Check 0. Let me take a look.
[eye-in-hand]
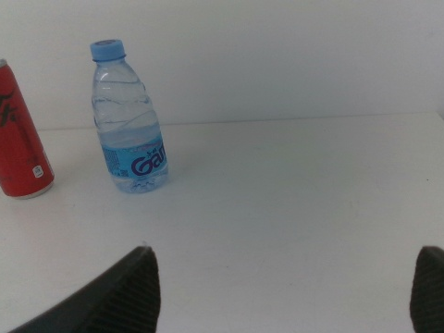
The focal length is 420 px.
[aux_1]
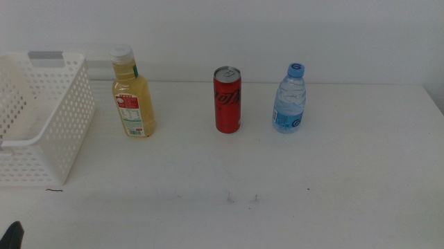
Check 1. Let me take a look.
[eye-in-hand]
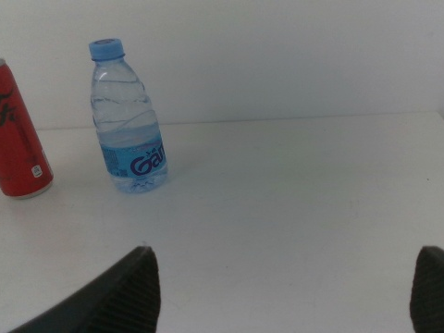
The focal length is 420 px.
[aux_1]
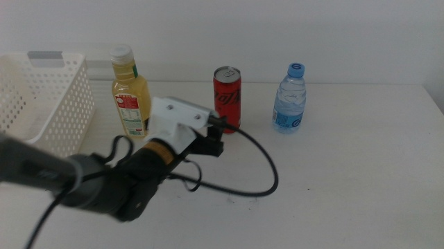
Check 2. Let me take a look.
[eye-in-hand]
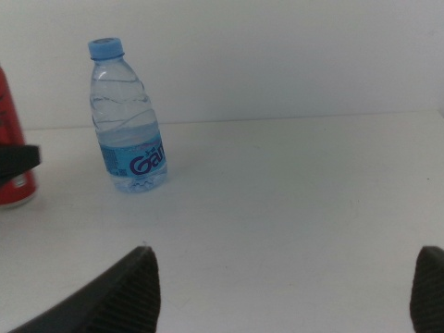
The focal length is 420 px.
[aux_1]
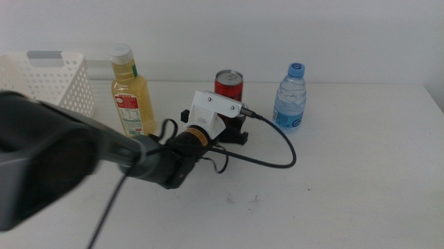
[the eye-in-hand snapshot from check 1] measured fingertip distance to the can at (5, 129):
43.4 centimetres
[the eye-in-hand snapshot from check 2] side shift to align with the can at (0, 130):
27.5 centimetres to the left
